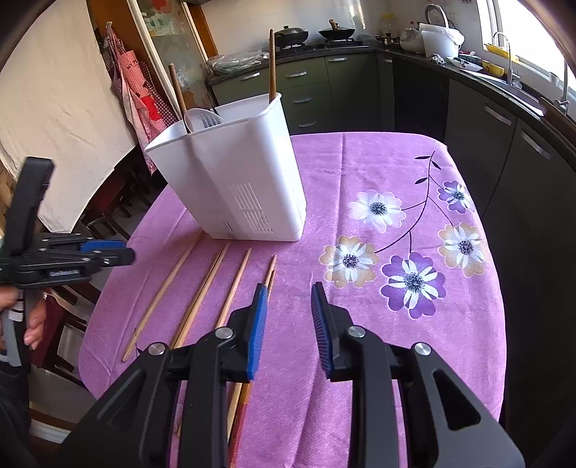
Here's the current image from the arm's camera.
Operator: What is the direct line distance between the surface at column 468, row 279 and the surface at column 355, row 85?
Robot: 67.7 in.
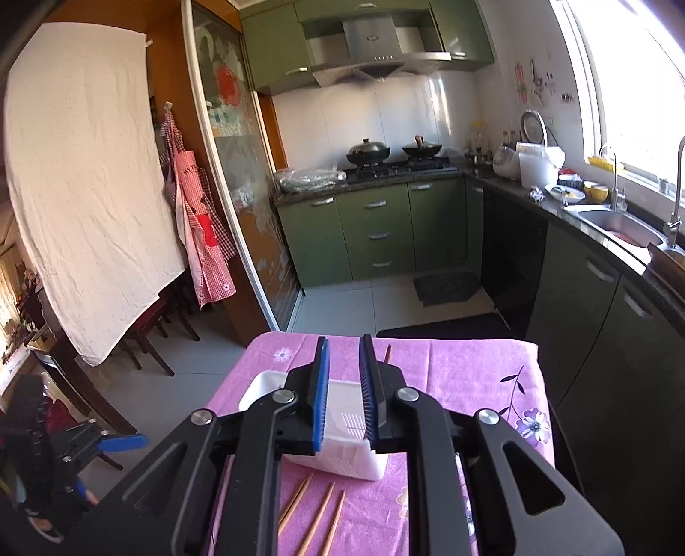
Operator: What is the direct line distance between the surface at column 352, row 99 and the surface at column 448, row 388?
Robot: 83.5 in.
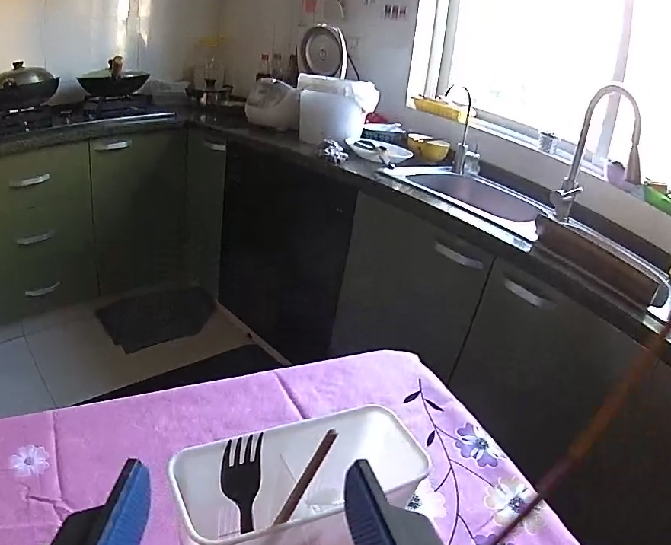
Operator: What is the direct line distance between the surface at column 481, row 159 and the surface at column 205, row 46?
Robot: 58.0 in.
